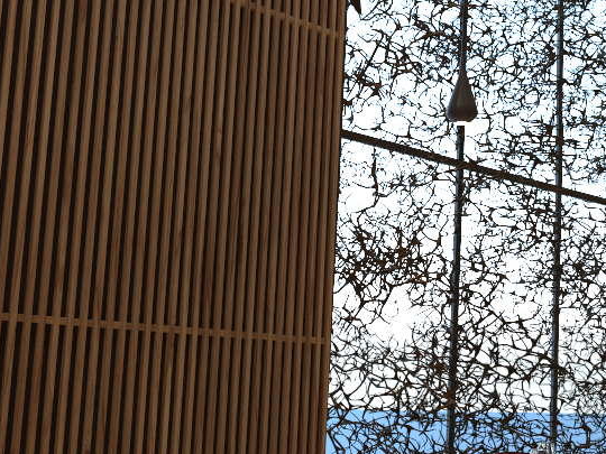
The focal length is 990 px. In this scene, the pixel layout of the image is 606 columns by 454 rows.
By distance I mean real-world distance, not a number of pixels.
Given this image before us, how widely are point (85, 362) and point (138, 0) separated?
76.0 inches

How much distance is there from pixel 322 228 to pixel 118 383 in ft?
5.62

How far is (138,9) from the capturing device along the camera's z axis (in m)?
5.28

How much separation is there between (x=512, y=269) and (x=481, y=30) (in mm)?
1892

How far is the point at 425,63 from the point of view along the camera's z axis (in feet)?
25.1

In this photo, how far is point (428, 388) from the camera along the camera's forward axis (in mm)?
6828

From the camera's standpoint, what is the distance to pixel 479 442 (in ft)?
25.7

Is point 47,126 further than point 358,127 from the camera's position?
No

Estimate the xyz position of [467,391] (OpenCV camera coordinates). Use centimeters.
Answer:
(123, 125, 778)

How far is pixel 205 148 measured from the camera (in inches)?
217

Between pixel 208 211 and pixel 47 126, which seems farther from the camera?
pixel 208 211

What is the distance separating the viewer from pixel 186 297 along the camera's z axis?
535 cm

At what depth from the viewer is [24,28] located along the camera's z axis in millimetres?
4729

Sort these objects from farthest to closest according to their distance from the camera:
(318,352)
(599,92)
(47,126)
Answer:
(599,92), (318,352), (47,126)

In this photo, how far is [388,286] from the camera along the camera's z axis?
656 cm

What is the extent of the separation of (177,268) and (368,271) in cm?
156

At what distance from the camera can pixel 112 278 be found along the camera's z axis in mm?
5021

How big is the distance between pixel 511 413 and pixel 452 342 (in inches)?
25.4

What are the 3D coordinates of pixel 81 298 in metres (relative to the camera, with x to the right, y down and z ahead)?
(-1.11, 0.36, 4.91)

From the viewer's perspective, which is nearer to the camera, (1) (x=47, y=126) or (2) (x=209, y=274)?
(1) (x=47, y=126)

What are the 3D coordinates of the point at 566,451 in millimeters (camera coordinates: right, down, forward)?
(2142, 1838, 8538)

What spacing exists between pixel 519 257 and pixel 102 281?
4.36 meters

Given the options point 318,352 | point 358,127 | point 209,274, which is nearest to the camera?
point 209,274
